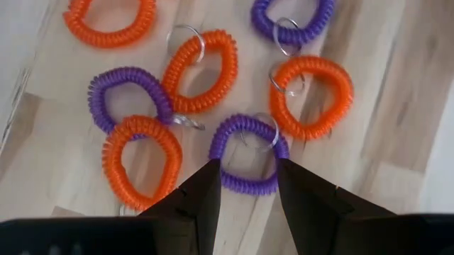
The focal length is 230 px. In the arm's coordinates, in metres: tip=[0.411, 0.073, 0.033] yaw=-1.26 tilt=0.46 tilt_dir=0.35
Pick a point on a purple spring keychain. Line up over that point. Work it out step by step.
Purple spring keychain: at (240, 122)
Spot straight below the gripper: (248, 162)
Gap right in the image: about -0.006 m
Gap up in the image: about 0.024 m
Image right, in the arm's axes = (cos(yaw), sin(yaw)) = (cos(-1.26), sin(-1.26)) = (0.306, -0.952)
Image up, in the arm's axes = (-sin(yaw), cos(yaw)) = (0.952, 0.306)
Move = gap right * image right + gap up * image up = -0.006 * (0.306, -0.952) + 0.024 * (0.952, 0.306) = (0.021, 0.013) m
Goal = tip + move = (0.411, 0.073) + (0.021, 0.013) = (0.432, 0.086) m
Length of the move = sqrt(0.021^2 + 0.013^2) = 0.025 m
Lined up before the move (within 0.02 m)? 0.025 >= 0.02, so no
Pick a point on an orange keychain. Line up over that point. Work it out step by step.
Orange keychain: at (313, 64)
Spot straight below the gripper: (248, 162)
Gap right in the image: about 0.039 m
Gap up in the image: about 0.061 m
Image right, in the arm's axes = (cos(yaw), sin(yaw)) = (cos(-1.26), sin(-1.26)) = (0.306, -0.952)
Image up, in the arm's axes = (-sin(yaw), cos(yaw)) = (0.952, 0.306)
Move = gap right * image right + gap up * image up = 0.039 * (0.306, -0.952) + 0.061 * (0.952, 0.306) = (0.070, -0.018) m
Goal = tip + move = (0.411, 0.073) + (0.070, -0.018) = (0.481, 0.055) m
Length of the move = sqrt(0.070^2 + (-0.018)^2) = 0.072 m
Lined up before the move (within 0.02 m)? 0.072 >= 0.02, so no
